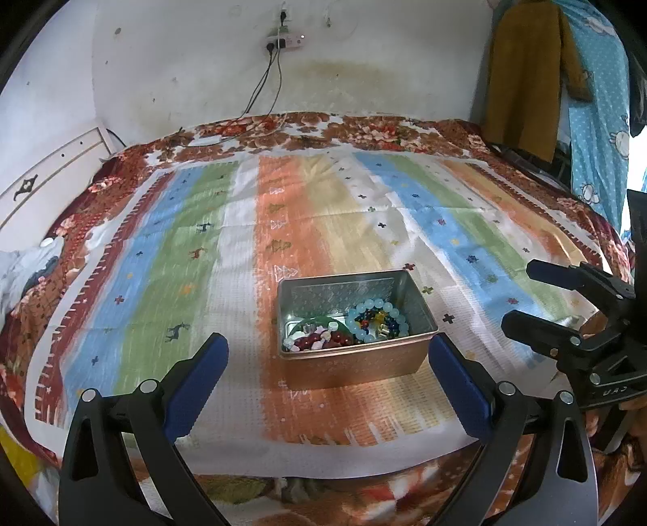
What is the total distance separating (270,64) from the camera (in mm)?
797

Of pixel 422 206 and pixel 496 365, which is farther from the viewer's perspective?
pixel 422 206

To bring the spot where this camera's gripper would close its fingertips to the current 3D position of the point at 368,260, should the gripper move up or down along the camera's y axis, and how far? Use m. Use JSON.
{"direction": "up", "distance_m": 0.045}

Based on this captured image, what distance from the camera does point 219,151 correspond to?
793 mm

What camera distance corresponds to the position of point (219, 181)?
0.587 meters

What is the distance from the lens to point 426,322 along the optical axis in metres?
0.216

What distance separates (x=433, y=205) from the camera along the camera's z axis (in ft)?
1.733

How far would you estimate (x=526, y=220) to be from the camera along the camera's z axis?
535mm

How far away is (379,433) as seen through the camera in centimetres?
17.8

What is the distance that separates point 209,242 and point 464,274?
1.409 feet

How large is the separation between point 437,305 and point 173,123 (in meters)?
1.258

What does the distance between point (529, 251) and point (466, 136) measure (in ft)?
2.883

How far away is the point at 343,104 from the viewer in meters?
0.997

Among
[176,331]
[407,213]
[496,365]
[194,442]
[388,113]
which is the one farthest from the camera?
[388,113]

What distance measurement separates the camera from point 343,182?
58.9 cm

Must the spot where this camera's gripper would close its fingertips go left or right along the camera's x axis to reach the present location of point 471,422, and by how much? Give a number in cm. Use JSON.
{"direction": "right", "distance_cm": 4.9}

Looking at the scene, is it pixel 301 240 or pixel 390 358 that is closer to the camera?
pixel 390 358

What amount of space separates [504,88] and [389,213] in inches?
44.44

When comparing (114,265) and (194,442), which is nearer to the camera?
(194,442)

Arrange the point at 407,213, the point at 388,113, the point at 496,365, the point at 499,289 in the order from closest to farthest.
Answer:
the point at 496,365
the point at 499,289
the point at 407,213
the point at 388,113

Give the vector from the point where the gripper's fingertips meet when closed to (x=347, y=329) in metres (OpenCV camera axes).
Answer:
(0.022, 0.034, 0.138)

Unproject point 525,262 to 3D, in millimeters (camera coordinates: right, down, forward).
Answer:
(403, -10, 389)

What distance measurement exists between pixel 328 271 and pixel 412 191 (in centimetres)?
35.9

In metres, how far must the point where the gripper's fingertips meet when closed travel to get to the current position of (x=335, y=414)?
0.122

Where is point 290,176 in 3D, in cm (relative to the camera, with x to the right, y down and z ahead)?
(-9.7, -23.6, 61.1)

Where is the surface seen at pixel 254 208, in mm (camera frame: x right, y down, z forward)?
(-150, -119, 483)

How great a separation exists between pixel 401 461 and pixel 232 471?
0.445 feet
